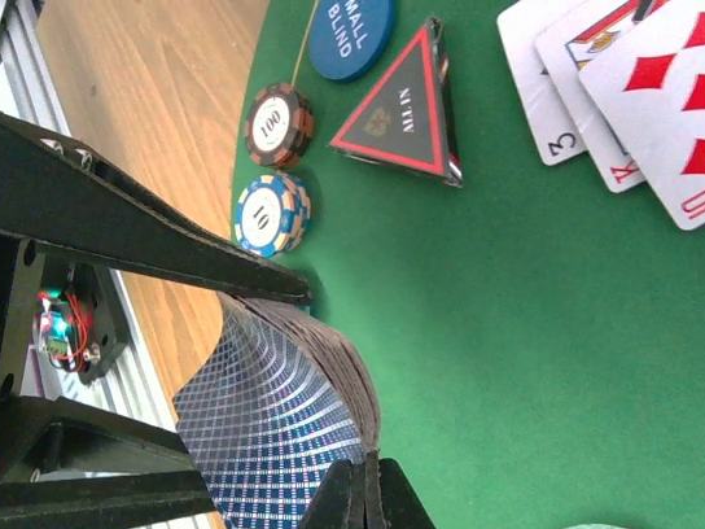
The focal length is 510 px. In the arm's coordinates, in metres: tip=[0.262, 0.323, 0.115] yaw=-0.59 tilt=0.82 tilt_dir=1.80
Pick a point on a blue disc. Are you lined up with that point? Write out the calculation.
Blue disc: pixel (351, 31)
Spot straight below the gripper: (546, 420)
Error right in the image ≈ -0.077 m
Error up in the image ≈ 0.166 m
Image right, in the arm's axes = (cos(yaw), sin(yaw)) = (cos(-0.59), sin(-0.59)) = (0.831, -0.556)
Image up, in the arm's axes = (-sin(yaw), cos(yaw)) = (0.556, 0.831)
Move = error right × image right + error up × image up = -0.077 × (0.831, -0.556) + 0.166 × (0.556, 0.831) = (0.028, 0.181) m
Goal = tip + move = (0.262, 0.323) + (0.028, 0.181) = (0.290, 0.504) m
Distance to move = √(0.028² + 0.181²) = 0.183 m
Lined up (within 0.02 m)? 0.183 ≥ 0.02, so no
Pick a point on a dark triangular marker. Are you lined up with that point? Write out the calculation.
Dark triangular marker: pixel (401, 126)
Spot straight below the gripper: (546, 420)
Error right in the image ≈ -0.049 m
Error up in the image ≈ 0.113 m
Image right, in the arm's axes = (cos(yaw), sin(yaw)) = (cos(-0.59), sin(-0.59)) = (0.831, -0.556)
Image up, in the arm's axes = (-sin(yaw), cos(yaw)) = (0.556, 0.831)
Move = error right × image right + error up × image up = -0.049 × (0.831, -0.556) + 0.113 × (0.556, 0.831) = (0.022, 0.121) m
Goal = tip + move = (0.262, 0.323) + (0.022, 0.121) = (0.284, 0.444) m
Distance to move = √(0.022² + 0.121²) = 0.123 m
Lined up (within 0.02 m)? 0.123 ≥ 0.02, so no
